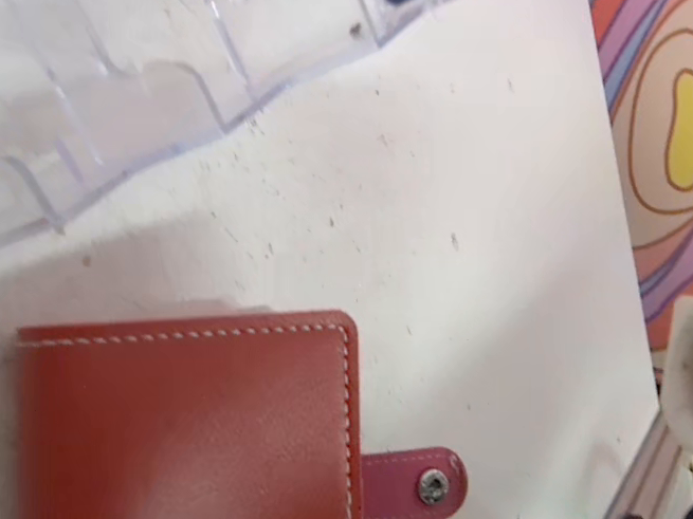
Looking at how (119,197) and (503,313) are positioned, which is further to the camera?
(503,313)

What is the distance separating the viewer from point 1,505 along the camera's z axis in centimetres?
14.0

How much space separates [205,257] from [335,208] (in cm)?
6.5

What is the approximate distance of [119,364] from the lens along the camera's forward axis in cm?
13.8

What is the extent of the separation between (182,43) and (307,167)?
0.192 ft

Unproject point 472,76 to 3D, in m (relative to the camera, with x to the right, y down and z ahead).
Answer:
(0.063, -0.086, 0.357)

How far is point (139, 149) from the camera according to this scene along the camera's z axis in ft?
0.584

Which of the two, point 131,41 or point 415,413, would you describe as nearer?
point 131,41

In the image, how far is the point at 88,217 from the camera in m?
0.164

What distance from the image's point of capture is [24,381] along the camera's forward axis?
137 millimetres

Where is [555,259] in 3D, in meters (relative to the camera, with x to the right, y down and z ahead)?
(0.125, 0.000, 0.428)

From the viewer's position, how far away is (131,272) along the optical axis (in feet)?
0.565

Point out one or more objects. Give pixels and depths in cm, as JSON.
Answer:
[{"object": "red card holder", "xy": [181, 469], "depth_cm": 14.2}]

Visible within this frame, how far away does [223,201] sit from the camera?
7.89 inches

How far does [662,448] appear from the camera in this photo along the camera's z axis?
1.913 feet

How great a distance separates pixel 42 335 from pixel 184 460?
0.118ft

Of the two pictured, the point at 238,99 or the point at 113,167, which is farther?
the point at 238,99
